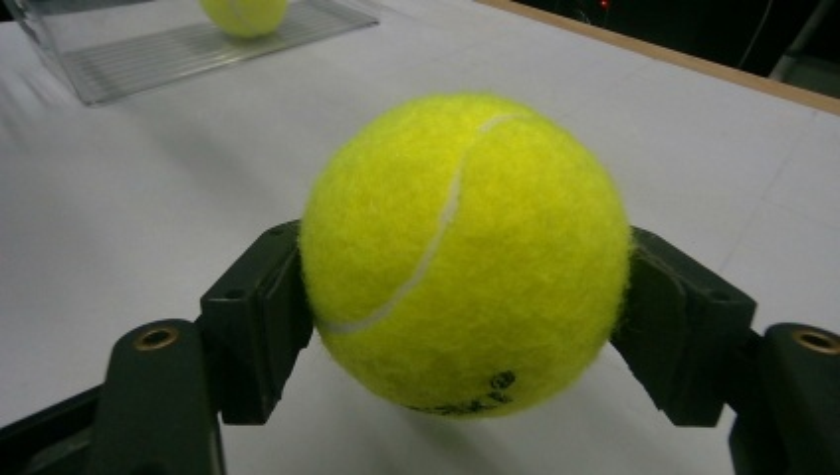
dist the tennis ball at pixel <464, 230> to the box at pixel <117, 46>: 38.8 centimetres.
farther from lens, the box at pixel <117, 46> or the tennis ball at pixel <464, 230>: The box.
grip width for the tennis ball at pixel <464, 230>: 5.3 centimetres.
